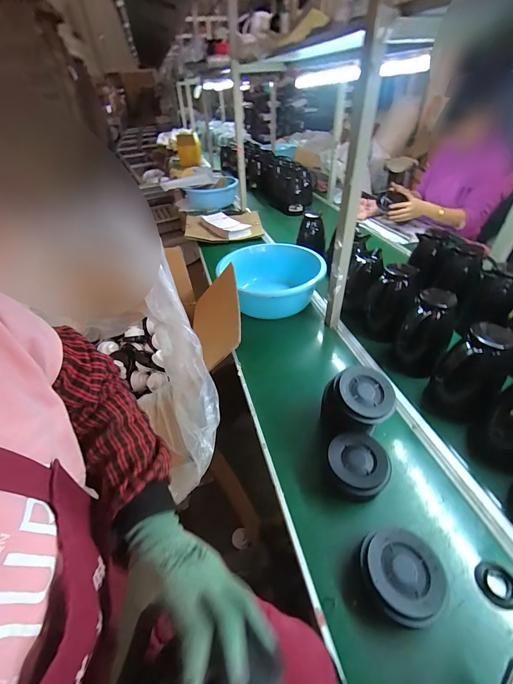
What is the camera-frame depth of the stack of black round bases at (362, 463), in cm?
60.7
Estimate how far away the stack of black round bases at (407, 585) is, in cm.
48.0
